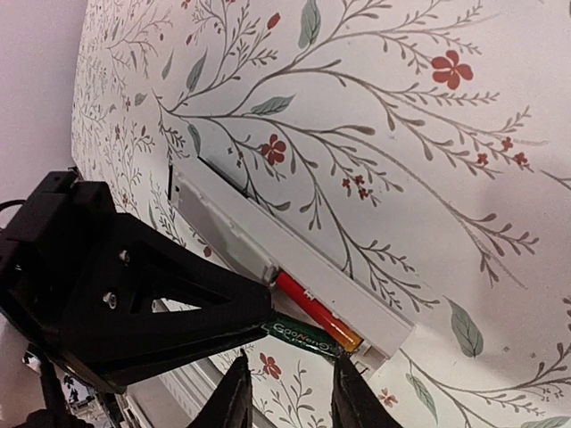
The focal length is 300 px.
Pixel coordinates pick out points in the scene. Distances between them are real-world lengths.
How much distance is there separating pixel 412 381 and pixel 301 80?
0.469ft

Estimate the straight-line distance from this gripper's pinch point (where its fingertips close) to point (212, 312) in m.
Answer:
0.036

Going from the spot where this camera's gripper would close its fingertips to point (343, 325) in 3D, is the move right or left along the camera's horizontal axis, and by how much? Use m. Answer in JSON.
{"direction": "right", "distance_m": 0.020}

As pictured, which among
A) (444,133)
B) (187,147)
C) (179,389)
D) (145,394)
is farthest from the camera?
(145,394)

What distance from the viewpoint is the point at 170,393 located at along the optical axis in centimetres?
32.8

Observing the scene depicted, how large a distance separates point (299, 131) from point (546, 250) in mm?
110

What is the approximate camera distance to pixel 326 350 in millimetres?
112

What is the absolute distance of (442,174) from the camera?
0.095 metres

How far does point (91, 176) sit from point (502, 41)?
20.20 inches

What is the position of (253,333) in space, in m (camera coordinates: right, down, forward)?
(-0.014, 0.051, 0.121)

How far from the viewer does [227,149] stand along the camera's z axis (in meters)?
0.169

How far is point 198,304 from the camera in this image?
0.133 metres

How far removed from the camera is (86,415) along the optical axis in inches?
81.81

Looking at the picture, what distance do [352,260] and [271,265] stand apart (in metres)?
0.034

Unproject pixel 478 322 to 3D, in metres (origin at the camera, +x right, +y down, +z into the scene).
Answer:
(0.070, 0.041, 0.091)

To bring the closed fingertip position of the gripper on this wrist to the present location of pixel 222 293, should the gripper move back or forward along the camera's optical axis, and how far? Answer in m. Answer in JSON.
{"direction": "forward", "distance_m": 0.029}

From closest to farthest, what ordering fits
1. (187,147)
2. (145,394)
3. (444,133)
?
(444,133), (187,147), (145,394)

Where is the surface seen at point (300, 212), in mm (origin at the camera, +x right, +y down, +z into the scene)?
(6, 0, 140)

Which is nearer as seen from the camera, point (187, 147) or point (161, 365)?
point (161, 365)

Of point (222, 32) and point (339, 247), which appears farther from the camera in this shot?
point (222, 32)

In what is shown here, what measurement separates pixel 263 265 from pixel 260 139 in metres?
0.064

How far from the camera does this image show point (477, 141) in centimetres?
8.5

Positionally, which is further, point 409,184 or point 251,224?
point 251,224

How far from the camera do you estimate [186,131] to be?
0.196 meters

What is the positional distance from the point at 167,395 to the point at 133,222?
34.2cm

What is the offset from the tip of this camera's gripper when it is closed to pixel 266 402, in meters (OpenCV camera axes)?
(-0.016, 0.085, 0.096)

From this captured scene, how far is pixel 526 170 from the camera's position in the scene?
0.246 ft
